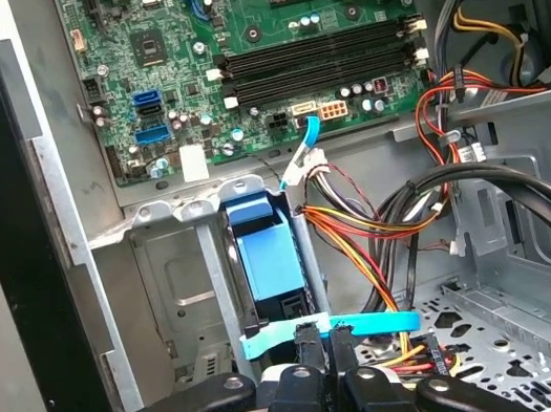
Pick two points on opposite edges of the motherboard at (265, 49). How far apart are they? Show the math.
Actual span ≈ 24.3 cm
Endpoints: (76, 62), (422, 40)
Apparent span = √((422 - 76)² + (62 - 40)²) = 347 px
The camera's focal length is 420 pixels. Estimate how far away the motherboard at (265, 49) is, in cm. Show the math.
Distance from the camera = focal length × actual span / apparent span = 420 × 24.3 / 347 = 29.4 cm
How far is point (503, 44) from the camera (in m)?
0.340
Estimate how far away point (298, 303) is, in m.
0.173
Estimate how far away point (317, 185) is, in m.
0.308
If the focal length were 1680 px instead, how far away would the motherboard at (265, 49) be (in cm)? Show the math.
Distance from the camera = focal length × actual span / apparent span = 1680 × 24.3 / 347 = 117.6 cm
